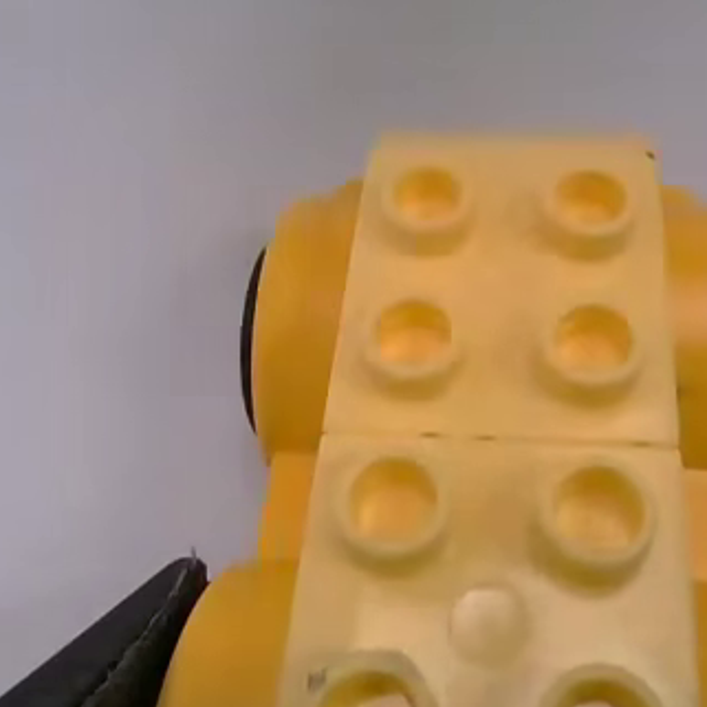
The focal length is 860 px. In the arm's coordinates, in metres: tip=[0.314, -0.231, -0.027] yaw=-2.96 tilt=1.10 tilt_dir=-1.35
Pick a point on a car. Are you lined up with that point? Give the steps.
Car: at (344, 291)
Spot straight below the gripper: (474, 611)
Error right in the picture ≈ -0.011 m
Error up in the picture ≈ 0.025 m
Picture right, in the arm's axes = (cos(yaw), sin(yaw)) = (cos(-2.96), sin(-2.96)) = (-0.984, -0.181)
Picture up, in the arm's axes = (-sin(yaw), cos(yaw)) = (0.181, -0.984)
Move = error right × picture right + error up × picture up = -0.011 × (-0.984, -0.181) + 0.025 × (0.181, -0.984) = (0.015, -0.023) m
Goal = tip + move = (0.314, -0.231) + (0.015, -0.023) = (0.329, -0.254) m
Length of the move = √(0.015² + (-0.023)²) = 0.027 m
Lined up (within 0.02 m)? 0.027 ≥ 0.02, so no
